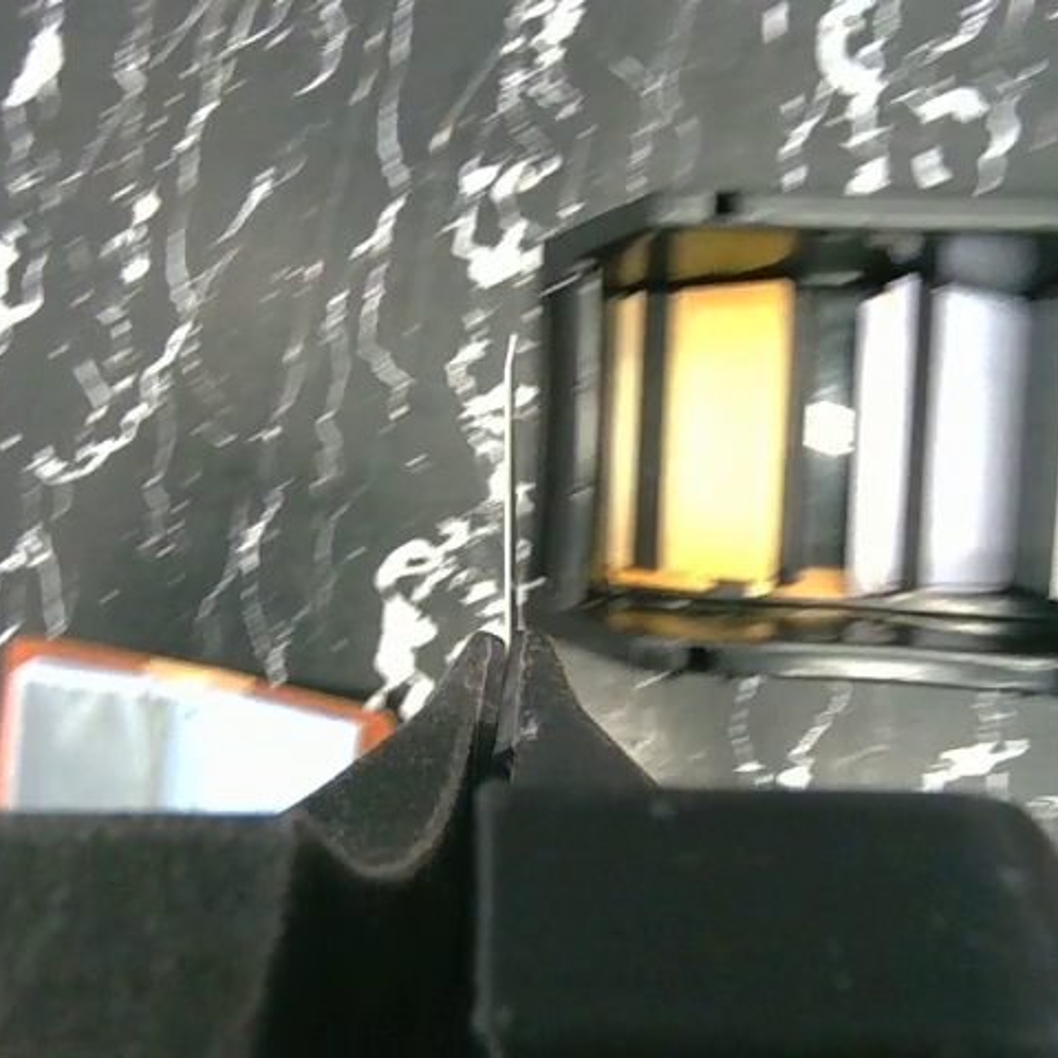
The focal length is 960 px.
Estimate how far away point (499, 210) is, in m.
0.32
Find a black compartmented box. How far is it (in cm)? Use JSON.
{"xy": [889, 446], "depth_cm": 27.6}
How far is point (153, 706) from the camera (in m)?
0.34
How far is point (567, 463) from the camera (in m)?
0.28
